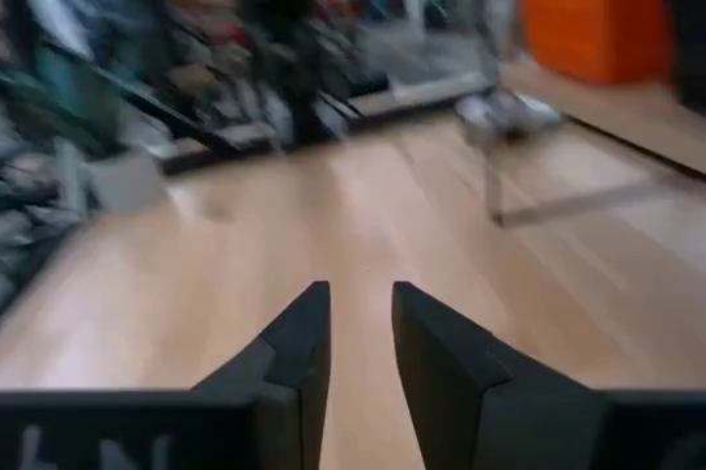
If I wanted my jaws lined up with the orange basket at x=599, y=39, how far would I slide sideways?
Answer:
Right: 146 mm.
How far is the orange basket at x=599, y=39 from where the picture was taken?
Answer:
Roughly 243 mm.
